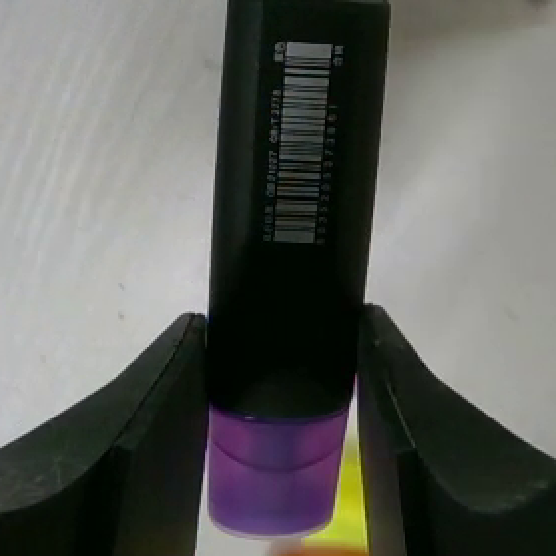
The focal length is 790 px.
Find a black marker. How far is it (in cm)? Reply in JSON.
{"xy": [301, 90], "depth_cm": 11.6}
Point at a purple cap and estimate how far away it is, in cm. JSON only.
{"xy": [272, 469], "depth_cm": 13.9}
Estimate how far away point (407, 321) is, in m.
0.219
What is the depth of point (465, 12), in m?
0.183
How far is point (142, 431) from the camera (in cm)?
8.8
